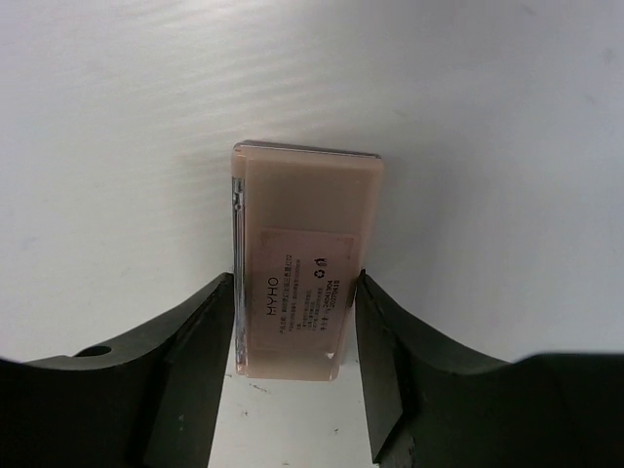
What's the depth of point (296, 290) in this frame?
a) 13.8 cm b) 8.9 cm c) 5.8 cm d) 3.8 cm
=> a)
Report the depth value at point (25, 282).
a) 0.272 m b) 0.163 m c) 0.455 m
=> b)
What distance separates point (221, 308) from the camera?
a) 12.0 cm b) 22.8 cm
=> a)
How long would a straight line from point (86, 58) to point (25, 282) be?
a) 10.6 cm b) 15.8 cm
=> a)
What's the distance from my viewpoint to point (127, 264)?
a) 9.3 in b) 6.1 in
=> b)
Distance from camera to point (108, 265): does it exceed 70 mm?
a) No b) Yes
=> b)
